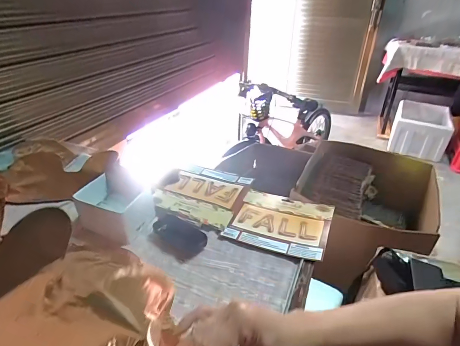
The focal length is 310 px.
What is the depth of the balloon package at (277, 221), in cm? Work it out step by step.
Opposite edges: (222, 230), (323, 252)
True size ≈ 20.7 cm
Size in the image = √((323 - 222)² + (252 - 230)²) = 103 px
Distance = focal length × true size / size in the image = 310 × 20.7 / 103 = 62.3 cm
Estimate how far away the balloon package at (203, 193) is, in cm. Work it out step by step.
Opposite edges: (157, 184), (240, 206)
True size ≈ 19.1 cm
Size in the image = √((240 - 157)² + (206 - 184)²) = 86 px
Distance = focal length × true size / size in the image = 310 × 19.1 / 86 = 68.8 cm
